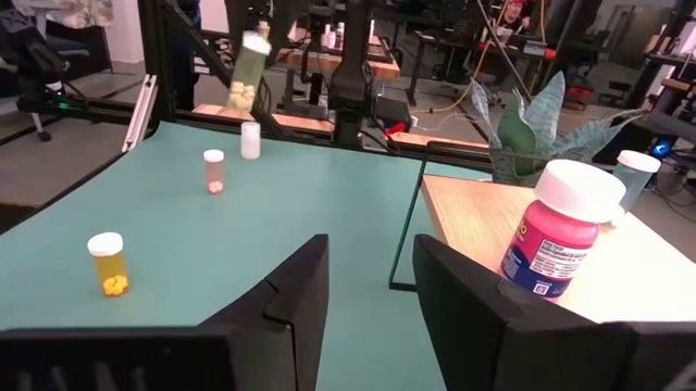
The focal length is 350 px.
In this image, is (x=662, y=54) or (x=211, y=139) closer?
(x=211, y=139)

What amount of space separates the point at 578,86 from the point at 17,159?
5.334 m

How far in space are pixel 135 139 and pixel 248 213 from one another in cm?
28.9

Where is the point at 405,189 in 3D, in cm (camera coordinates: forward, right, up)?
(61.0, 10.3, 0.9)

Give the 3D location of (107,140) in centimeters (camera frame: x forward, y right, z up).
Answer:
(229.1, -154.5, 35.3)

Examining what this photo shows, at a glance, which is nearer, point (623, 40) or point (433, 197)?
point (433, 197)

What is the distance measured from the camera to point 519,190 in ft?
1.102

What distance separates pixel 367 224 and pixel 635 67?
4987 mm

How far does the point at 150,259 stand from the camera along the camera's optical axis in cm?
39.1

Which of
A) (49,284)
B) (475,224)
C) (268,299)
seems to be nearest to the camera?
(268,299)

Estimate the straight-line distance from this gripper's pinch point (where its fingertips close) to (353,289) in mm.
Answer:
299

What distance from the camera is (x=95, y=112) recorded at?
0.685 m

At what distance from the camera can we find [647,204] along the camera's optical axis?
107.84 inches

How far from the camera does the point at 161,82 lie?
65.4 centimetres

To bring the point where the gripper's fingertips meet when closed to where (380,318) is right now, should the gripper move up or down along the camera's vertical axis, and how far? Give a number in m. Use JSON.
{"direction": "down", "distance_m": 0.109}

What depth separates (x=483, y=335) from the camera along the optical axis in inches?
2.65

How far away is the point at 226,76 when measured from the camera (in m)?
0.655

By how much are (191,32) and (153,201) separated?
0.331 metres

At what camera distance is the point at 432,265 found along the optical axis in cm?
9.1

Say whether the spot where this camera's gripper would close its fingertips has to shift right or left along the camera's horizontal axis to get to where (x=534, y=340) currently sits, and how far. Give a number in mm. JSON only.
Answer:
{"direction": "right", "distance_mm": 18}

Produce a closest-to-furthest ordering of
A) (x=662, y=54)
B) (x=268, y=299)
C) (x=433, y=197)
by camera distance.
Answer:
(x=268, y=299), (x=433, y=197), (x=662, y=54)

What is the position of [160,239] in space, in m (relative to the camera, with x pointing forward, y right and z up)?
(0.421, -0.219, -0.053)

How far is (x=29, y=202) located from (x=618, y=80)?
5.439 metres

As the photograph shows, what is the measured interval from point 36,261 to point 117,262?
0.113m

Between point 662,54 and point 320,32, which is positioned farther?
point 662,54

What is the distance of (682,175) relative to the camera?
10.259 feet

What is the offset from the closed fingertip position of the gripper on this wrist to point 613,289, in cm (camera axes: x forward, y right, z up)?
(11.6, 16.1, -4.2)
